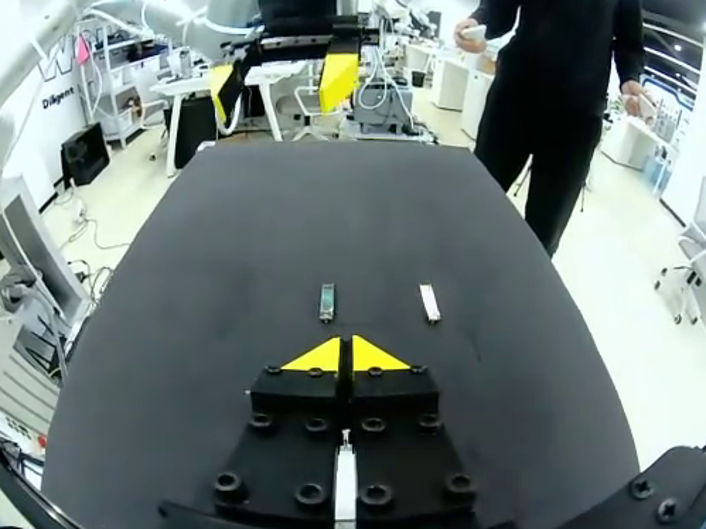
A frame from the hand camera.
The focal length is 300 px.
Q: Would you say the spot at (229, 378) is behind the spot at (565, 193), depth-wise, from the camera's view?
A: nope
Q: Would you say the spot at (566, 344) is behind the spot at (234, 51), depth-wise, from the camera's view?
A: yep
Q: Would you say the spot at (423, 212) is behind the spot at (241, 84), depth-wise, from the camera's view?
A: yep
Q: What's the range from the camera to the spot at (116, 102) in centimetres? Leave out the unit.
A: 243.3
Q: How much is the distance from the spot at (116, 102) to the spot at (423, 212) in centimetres? Leave out the unit.
A: 409.8
